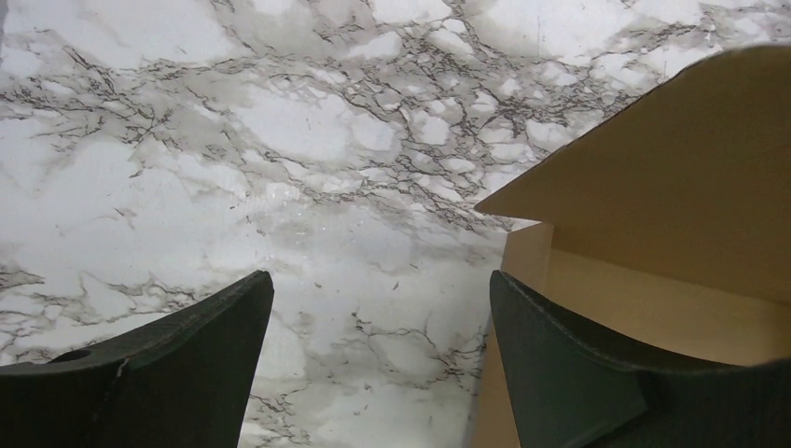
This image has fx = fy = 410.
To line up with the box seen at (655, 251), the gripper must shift right.
